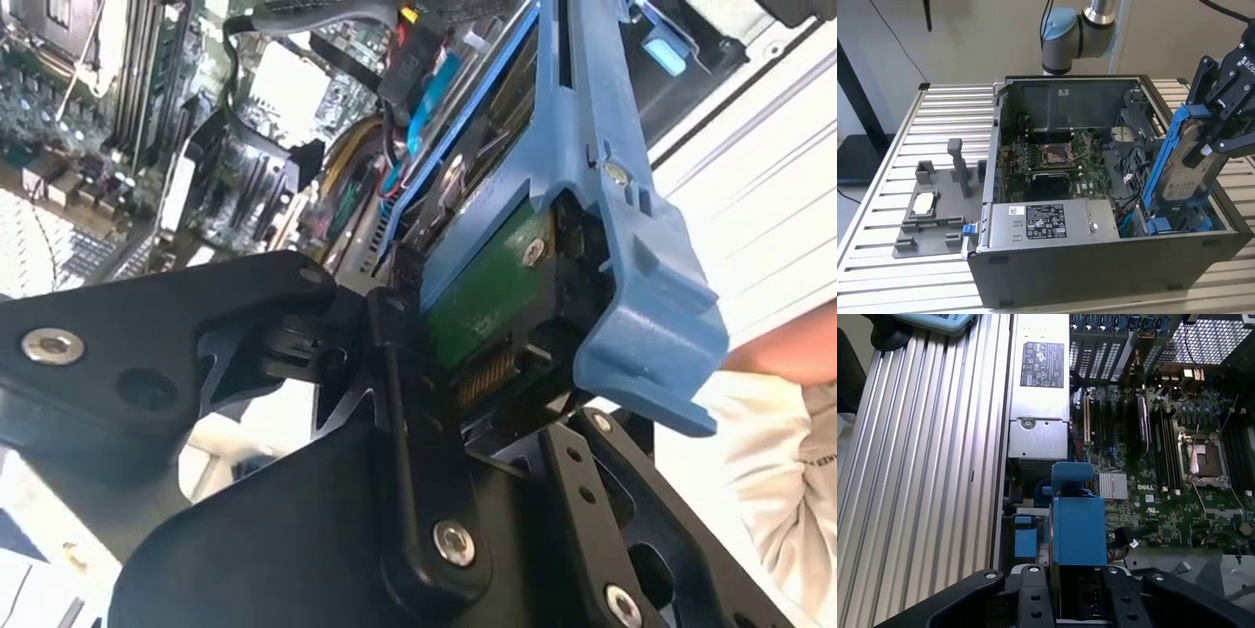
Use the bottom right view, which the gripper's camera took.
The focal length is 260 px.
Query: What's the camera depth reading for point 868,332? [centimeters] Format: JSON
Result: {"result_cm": 56.9}
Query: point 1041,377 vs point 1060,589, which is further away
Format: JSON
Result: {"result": "point 1041,377"}
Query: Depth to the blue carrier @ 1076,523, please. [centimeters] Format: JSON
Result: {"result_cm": 11.3}
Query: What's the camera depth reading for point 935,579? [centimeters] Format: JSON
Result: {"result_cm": 39.1}
